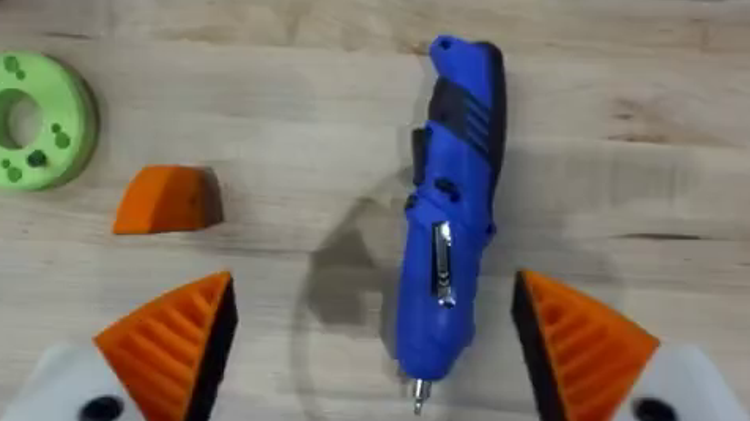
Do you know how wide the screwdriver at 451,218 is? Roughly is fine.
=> 0.05 meters
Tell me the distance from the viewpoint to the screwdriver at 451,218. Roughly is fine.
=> 0.33 meters
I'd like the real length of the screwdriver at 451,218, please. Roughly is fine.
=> 0.20 meters
